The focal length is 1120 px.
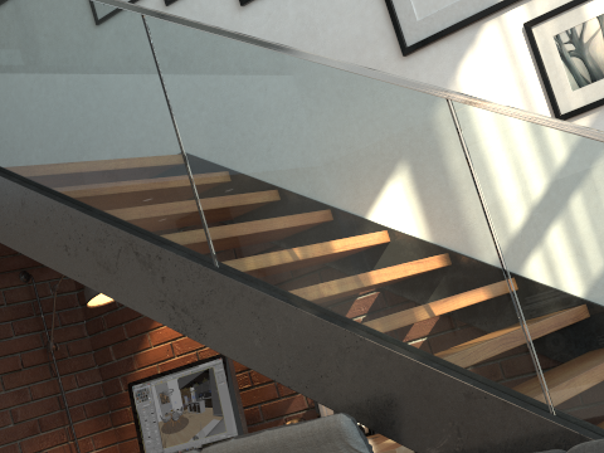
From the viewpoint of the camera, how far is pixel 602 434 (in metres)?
3.03

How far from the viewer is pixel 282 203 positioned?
3616 mm

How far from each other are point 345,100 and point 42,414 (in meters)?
2.97

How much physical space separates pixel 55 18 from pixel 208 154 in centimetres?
91

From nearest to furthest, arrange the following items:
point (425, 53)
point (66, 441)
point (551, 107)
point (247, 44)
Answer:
1. point (247, 44)
2. point (551, 107)
3. point (425, 53)
4. point (66, 441)

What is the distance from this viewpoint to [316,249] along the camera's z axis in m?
3.55

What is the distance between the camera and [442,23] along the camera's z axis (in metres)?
4.48

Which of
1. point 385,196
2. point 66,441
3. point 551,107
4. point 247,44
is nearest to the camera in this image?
point 385,196

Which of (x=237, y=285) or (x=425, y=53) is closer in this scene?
(x=237, y=285)

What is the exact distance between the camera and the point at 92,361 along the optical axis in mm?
5983

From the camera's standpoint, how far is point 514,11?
430 cm

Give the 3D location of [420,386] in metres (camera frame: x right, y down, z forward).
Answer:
(0.35, 0.47, 3.31)

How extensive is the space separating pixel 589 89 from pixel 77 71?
1911mm

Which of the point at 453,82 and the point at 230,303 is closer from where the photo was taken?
the point at 230,303

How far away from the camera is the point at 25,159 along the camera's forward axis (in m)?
4.38

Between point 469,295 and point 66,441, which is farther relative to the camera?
point 66,441

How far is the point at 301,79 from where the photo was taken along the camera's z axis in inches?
139

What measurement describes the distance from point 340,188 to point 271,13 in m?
1.79

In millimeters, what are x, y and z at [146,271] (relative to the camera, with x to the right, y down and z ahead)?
(-551, 157, 3967)

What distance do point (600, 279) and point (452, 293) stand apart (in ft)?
1.51

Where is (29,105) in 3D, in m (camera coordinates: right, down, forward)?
(-1.06, -0.47, 4.34)

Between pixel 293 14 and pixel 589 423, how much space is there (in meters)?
2.55

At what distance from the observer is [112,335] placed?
590 cm
